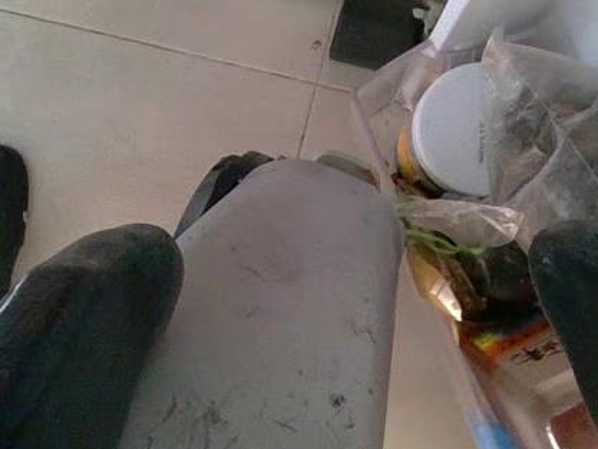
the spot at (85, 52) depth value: 21.9 inches
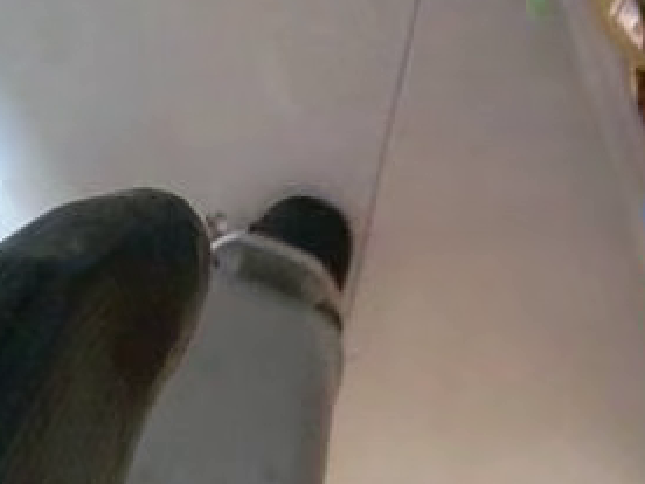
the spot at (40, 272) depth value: 3.0 inches
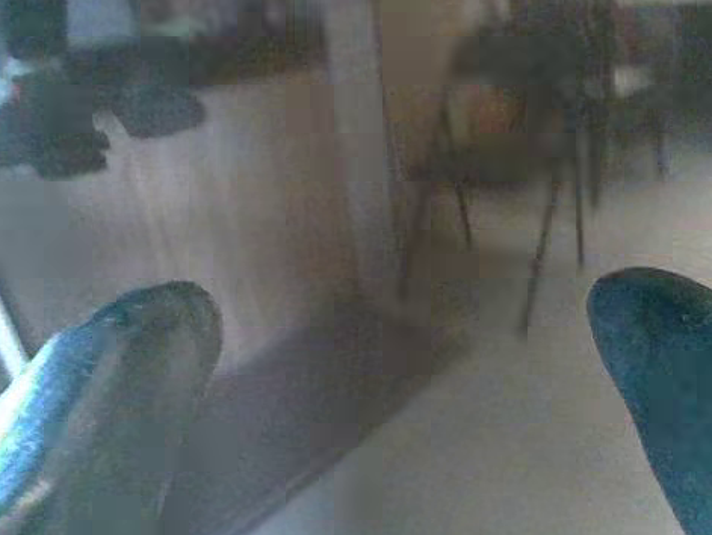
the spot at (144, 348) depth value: 3.1 inches
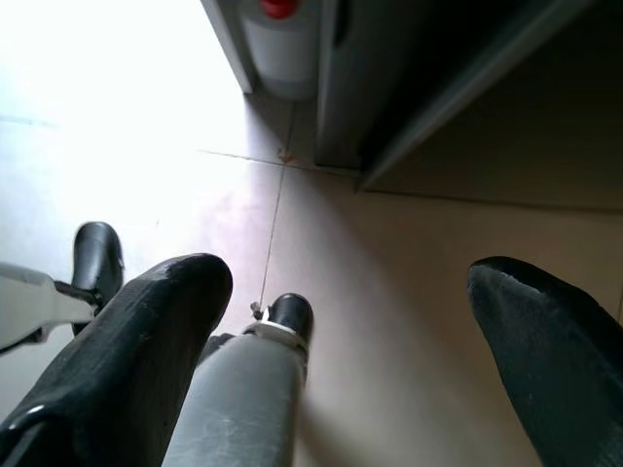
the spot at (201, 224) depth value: 24.7 inches
